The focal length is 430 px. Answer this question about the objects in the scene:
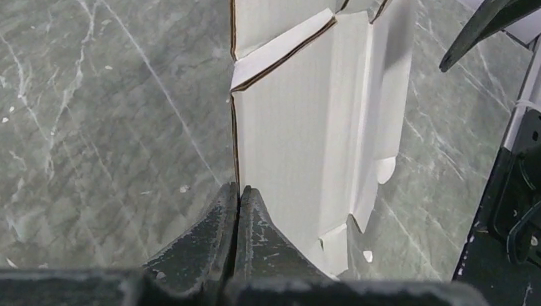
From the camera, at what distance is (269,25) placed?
0.492 ft

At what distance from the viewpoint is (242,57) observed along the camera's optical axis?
145mm

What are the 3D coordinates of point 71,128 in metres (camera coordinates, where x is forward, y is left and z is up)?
(0.335, 0.157, 0.019)

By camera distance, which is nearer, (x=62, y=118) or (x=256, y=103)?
(x=256, y=103)

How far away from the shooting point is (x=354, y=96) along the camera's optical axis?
0.221 meters

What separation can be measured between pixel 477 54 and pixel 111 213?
48.4 cm

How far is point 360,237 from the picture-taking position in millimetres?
365

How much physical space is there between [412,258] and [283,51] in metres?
0.275

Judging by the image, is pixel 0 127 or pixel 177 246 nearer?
pixel 177 246

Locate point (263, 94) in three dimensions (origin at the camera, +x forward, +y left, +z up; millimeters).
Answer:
(154, 3, 21)

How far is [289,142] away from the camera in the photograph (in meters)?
0.182

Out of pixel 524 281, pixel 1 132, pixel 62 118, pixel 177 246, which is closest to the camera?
pixel 177 246

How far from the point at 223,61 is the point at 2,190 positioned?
218 millimetres

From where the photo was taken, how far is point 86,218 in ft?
1.002

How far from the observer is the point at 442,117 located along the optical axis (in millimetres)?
475

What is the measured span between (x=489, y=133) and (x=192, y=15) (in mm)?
349

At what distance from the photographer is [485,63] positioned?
0.552 metres

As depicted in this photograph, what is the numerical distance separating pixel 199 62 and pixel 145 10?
0.079 meters

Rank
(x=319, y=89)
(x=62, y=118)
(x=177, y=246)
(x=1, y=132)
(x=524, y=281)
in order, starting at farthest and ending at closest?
(x=524, y=281) > (x=62, y=118) > (x=1, y=132) > (x=319, y=89) > (x=177, y=246)

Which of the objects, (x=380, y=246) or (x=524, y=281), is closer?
(x=380, y=246)

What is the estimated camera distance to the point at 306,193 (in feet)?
0.701

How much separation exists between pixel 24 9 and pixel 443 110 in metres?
0.433

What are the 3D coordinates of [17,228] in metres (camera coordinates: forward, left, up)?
(0.288, 0.172, -0.051)
